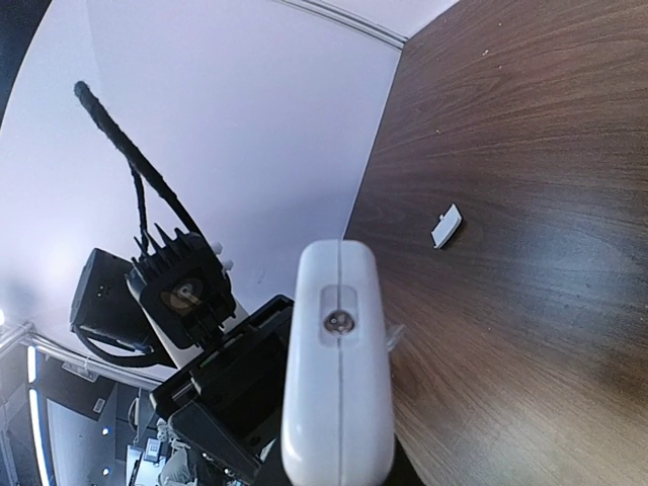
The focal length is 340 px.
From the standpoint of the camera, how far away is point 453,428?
0.283 meters

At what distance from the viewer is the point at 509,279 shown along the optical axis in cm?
28.0

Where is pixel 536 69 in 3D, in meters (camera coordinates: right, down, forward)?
(0.227, -0.188, 0.297)

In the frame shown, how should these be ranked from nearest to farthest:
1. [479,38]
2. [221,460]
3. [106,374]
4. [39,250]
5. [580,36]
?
[221,460] → [580,36] → [479,38] → [39,250] → [106,374]

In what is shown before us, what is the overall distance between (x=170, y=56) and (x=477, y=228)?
746mm

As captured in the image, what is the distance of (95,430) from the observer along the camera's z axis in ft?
12.843

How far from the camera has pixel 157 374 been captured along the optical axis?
0.743 metres

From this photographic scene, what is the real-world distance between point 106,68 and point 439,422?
0.934 metres

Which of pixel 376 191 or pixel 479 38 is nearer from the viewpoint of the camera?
pixel 479 38

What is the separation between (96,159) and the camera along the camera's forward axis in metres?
0.658

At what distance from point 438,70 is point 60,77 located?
85.9cm

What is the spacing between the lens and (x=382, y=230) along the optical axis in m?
0.581

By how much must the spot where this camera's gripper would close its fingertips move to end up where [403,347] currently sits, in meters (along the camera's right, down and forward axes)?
(0.093, 0.081, 0.321)

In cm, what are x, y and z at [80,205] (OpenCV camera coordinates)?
(-58.6, -8.4, 66.2)

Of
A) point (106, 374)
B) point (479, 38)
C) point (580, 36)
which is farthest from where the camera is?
point (106, 374)

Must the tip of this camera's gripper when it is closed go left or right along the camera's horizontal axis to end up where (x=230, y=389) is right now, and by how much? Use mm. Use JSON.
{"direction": "left", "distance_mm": 51}

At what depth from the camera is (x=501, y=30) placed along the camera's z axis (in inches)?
14.50

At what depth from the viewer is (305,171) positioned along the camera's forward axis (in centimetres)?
77.1

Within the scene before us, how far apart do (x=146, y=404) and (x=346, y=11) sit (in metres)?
1.187

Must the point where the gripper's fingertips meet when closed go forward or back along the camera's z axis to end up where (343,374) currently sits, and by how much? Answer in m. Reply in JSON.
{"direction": "back", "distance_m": 0.044}

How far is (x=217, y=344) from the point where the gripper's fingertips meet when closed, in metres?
0.104

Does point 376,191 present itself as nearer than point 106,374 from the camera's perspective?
Yes

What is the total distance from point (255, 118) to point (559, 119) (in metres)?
0.631

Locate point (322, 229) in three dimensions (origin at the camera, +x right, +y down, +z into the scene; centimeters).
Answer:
(-1.5, -2.6, 79.4)

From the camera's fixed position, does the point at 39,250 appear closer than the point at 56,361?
Yes

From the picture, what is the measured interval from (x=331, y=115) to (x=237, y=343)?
2.276 feet

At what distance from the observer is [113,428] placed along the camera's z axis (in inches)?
179.30
